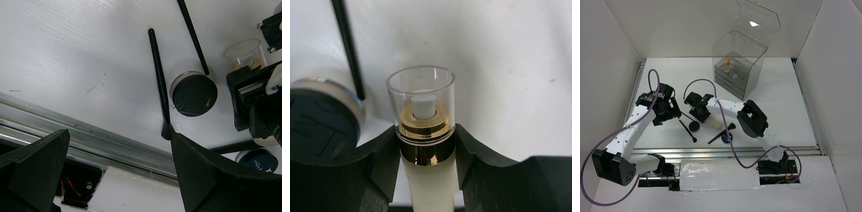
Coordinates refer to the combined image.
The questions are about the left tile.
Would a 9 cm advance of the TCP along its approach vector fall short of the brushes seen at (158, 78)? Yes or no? yes
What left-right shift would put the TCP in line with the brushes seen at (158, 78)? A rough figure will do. 5 cm to the right
